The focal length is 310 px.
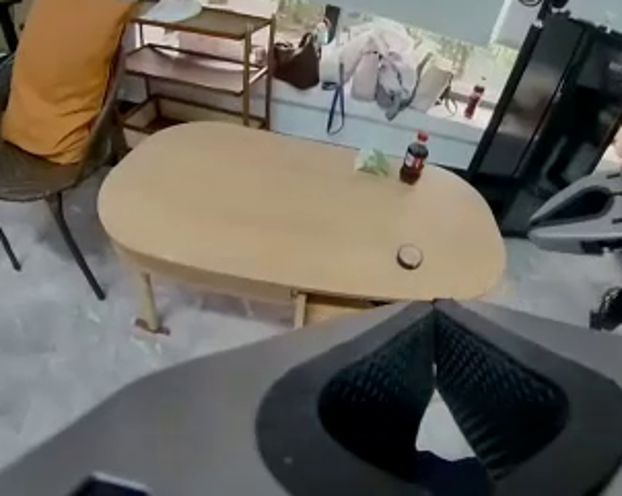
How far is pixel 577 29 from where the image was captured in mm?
604

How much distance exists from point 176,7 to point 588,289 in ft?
7.273

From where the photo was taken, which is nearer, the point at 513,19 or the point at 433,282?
the point at 433,282

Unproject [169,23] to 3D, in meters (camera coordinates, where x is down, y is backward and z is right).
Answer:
(-0.741, -0.963, -0.574)

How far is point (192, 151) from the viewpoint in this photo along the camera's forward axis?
856mm

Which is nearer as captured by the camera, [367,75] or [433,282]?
[433,282]

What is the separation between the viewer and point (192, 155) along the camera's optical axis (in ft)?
2.781

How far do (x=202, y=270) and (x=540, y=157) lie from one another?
120.6cm

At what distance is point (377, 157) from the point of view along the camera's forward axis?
0.847 m

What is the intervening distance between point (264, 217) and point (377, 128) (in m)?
0.970

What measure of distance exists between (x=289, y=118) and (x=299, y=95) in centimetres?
14.0

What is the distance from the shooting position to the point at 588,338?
2.63 inches

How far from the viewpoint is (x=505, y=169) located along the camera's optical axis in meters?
1.119

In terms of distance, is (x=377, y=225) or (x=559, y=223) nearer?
(x=559, y=223)

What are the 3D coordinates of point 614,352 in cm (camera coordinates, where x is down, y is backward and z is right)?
(3.3, -5.6, 6.9)

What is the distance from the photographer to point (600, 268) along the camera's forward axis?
120.6cm

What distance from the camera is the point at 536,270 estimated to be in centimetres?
122.2
